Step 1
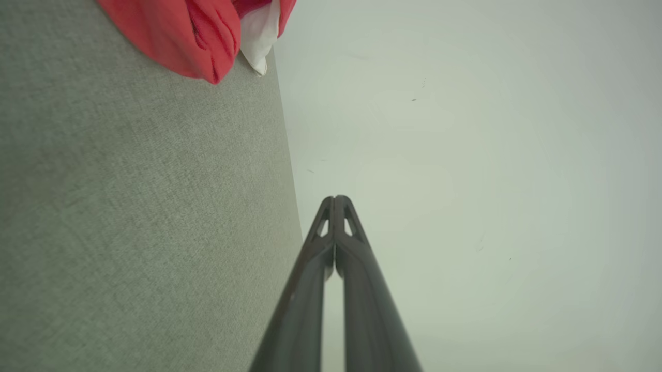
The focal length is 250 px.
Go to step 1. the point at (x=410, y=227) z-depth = 66.7 centimeters
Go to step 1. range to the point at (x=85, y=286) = 12.4 centimeters
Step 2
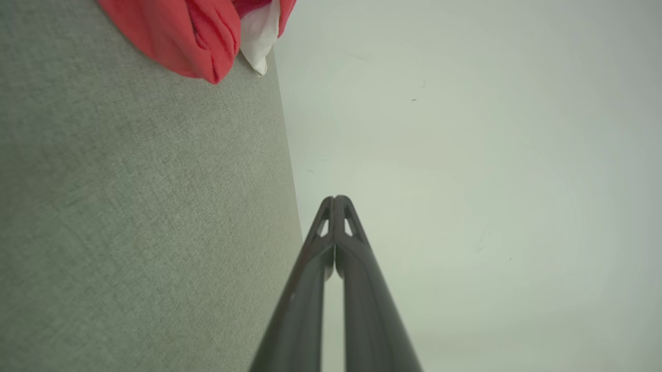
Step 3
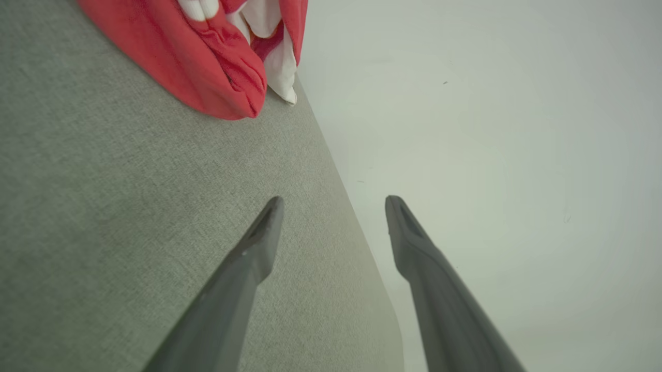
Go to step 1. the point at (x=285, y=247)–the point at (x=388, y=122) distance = 37.3 centimeters
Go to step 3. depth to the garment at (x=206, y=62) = 14.2 centimeters
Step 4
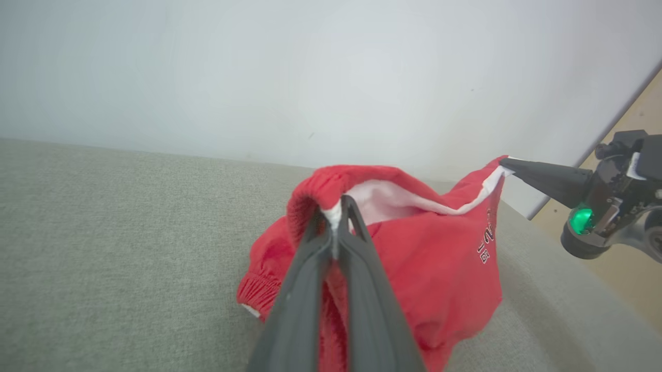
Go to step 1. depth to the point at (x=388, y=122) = 58.8 centimeters
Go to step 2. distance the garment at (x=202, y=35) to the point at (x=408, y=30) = 48.0 centimeters
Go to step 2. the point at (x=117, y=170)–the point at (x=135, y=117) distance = 3.5 centimeters
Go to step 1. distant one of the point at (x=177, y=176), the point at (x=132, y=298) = The point at (x=177, y=176)
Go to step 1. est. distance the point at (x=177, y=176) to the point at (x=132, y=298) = 8.8 centimeters
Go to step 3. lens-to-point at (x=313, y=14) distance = 50.3 centimeters
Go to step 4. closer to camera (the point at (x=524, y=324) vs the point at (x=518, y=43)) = The point at (x=524, y=324)
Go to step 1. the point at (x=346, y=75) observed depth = 54.5 centimeters
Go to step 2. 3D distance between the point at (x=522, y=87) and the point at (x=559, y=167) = 20.1 centimeters
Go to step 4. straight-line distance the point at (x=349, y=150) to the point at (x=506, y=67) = 46.6 centimeters
